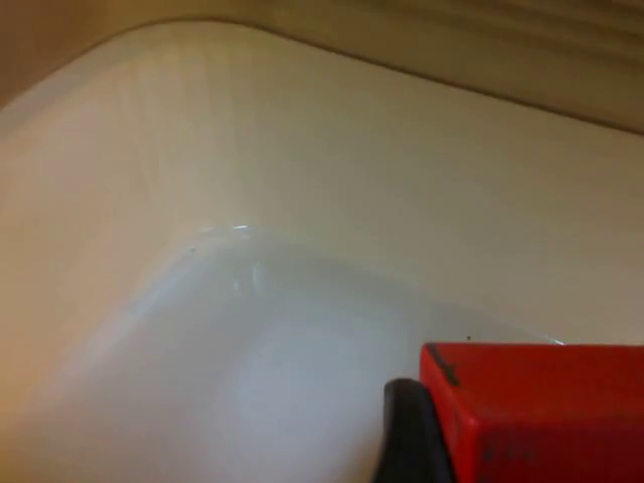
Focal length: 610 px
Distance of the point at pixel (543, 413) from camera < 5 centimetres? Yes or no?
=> No
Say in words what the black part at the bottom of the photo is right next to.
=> The black part is right next to the red object.
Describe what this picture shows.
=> A close view of a smooth, pale basin-like surface with a rounded corner, with a red blocky object and a black part at the lower right and a brownish surface along the top.
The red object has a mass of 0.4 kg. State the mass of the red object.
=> 0.4 kg
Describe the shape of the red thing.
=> The red thing is blocky, with flat faces and fairly straight edges.
